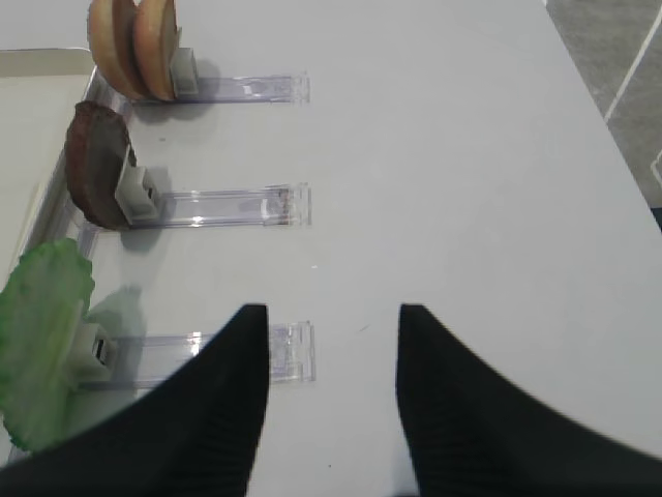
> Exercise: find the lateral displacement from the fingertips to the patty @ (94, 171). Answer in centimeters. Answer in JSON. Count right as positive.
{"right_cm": -15.5}
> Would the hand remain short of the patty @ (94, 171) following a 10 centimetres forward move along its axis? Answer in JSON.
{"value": true}
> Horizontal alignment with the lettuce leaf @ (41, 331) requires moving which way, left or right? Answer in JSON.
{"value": "left"}
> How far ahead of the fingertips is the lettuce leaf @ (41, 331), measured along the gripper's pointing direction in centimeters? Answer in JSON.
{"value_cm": 12.5}
